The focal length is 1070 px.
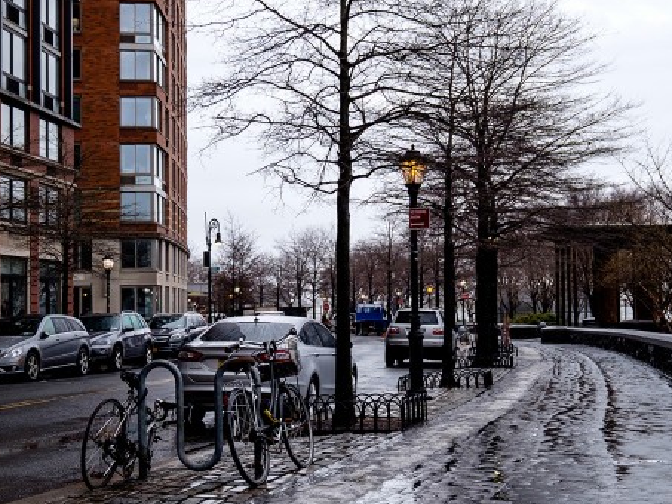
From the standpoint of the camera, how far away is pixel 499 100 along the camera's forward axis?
2796 cm

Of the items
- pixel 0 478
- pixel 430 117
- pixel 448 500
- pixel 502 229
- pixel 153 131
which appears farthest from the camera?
pixel 153 131

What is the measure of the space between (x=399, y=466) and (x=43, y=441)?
5389 millimetres

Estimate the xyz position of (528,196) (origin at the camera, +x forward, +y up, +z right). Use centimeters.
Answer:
(2628, 137, 475)

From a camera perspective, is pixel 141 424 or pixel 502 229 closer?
pixel 141 424

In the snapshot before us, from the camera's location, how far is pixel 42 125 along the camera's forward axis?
162 feet

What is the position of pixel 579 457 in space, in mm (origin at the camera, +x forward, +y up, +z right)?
(10928, -2111, 2500)

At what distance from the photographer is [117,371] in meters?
30.2

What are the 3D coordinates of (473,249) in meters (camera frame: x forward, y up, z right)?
(30.91, 0.06, 3.99)

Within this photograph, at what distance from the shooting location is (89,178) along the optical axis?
159 ft

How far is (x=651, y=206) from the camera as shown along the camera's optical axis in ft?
113

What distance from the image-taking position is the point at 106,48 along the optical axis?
2612 inches

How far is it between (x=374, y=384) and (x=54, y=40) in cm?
3426

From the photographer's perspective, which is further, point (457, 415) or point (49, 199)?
point (49, 199)

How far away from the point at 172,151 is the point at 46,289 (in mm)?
26434

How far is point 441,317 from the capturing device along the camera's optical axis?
33564 millimetres

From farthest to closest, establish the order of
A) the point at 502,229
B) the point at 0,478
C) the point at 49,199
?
the point at 49,199 → the point at 502,229 → the point at 0,478

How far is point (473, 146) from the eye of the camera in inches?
932

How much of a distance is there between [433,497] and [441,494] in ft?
0.49

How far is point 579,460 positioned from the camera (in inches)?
422

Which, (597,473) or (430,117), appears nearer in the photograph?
(597,473)

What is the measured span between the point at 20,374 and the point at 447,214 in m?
11.6

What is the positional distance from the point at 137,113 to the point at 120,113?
992 millimetres
